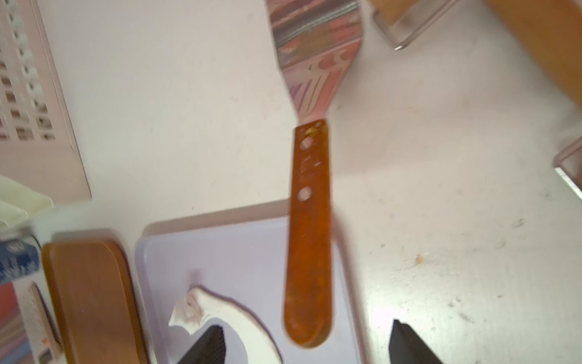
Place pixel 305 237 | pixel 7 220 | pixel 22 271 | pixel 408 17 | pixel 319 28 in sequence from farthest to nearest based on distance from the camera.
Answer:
pixel 22 271, pixel 7 220, pixel 319 28, pixel 408 17, pixel 305 237

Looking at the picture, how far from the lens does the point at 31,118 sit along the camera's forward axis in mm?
360

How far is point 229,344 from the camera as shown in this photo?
0.29 metres

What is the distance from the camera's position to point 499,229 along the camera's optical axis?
0.16 metres

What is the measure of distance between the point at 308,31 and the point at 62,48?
1.199 ft

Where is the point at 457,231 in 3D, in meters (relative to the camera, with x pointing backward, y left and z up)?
(-0.174, -0.116, -0.032)

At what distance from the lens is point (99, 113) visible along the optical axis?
36.3 centimetres

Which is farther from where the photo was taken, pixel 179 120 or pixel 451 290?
pixel 179 120

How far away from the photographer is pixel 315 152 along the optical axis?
157 millimetres

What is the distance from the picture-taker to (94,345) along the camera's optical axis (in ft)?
1.45

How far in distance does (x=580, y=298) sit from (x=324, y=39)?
0.767 feet

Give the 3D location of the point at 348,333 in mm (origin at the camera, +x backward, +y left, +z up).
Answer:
(-220, -50, -122)

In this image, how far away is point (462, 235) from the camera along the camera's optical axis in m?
0.17

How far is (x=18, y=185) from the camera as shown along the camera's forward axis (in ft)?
1.11

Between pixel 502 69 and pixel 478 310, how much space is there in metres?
0.15

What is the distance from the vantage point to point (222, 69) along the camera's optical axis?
259 millimetres

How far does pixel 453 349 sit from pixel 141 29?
410 mm

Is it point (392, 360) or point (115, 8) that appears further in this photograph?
point (115, 8)

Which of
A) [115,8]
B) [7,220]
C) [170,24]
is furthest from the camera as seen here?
[7,220]

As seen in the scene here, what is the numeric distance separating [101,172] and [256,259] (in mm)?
261

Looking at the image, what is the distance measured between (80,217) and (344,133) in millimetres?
420

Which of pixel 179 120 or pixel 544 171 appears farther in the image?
pixel 179 120

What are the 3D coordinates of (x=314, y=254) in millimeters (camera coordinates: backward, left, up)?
(-128, -12, -33)
